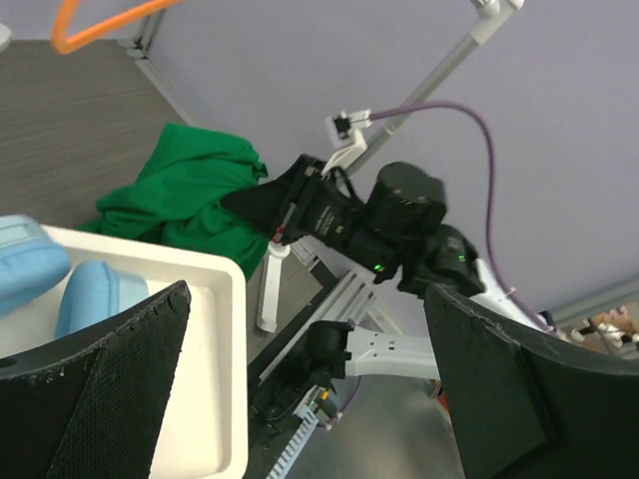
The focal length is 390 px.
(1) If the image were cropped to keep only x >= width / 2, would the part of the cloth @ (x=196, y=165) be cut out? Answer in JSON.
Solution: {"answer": "yes"}
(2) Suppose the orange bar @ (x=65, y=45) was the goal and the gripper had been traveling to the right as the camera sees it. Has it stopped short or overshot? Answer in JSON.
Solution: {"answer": "overshot"}
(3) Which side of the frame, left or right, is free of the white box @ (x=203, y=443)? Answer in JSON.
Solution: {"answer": "right"}
